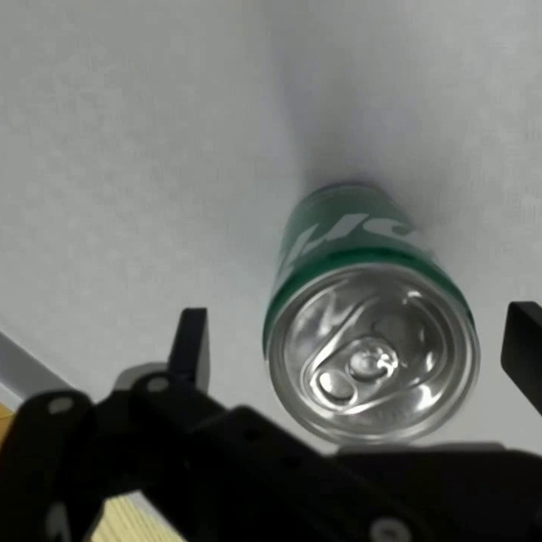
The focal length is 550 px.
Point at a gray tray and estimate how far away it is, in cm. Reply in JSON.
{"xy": [56, 155], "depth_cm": 24.0}
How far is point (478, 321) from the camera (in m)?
0.244
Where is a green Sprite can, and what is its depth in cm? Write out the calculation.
Pixel: (370, 345)
Edges: (273, 384), (436, 264)
Size in pixels = sqrt((436 - 273)^2 + (384 - 264)^2) = 202 px
True size: about 5.2 cm
Depth = focal length * true size / size in pixels = 550 * 5.2 / 202 = 14.2 cm
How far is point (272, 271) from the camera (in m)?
0.246
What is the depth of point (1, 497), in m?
0.082
